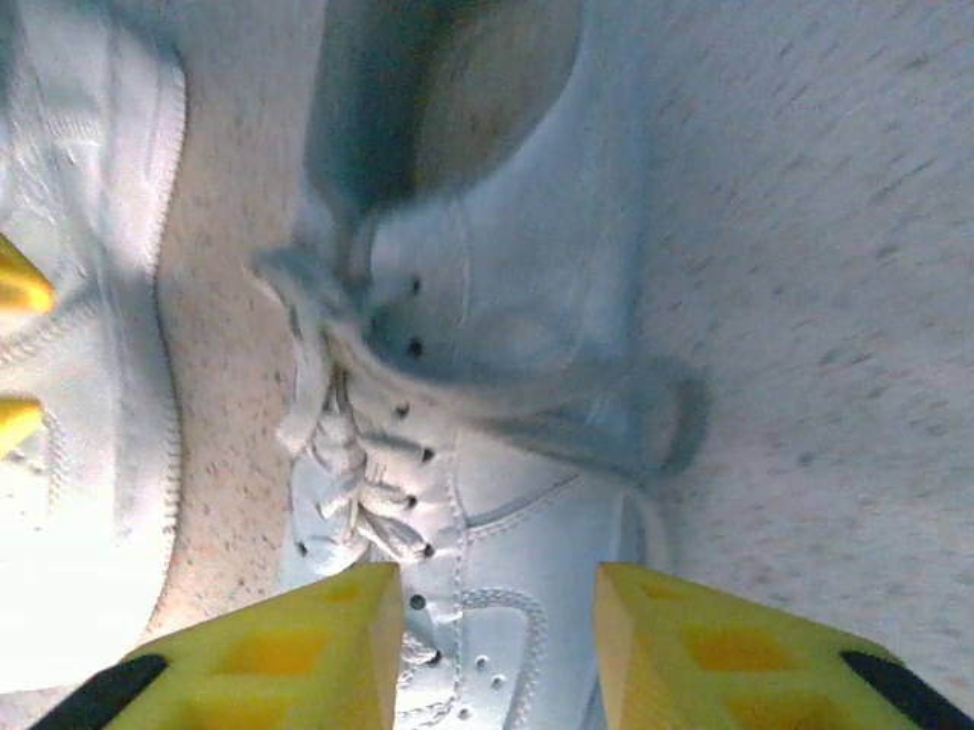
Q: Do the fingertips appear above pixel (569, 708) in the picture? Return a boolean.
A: True
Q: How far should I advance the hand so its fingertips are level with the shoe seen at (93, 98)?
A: 17.9 centimeters
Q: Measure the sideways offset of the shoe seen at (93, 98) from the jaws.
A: Left by 15.3 centimeters
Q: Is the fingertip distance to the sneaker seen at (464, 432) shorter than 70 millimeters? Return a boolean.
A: True
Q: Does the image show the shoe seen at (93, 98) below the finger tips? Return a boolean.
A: False
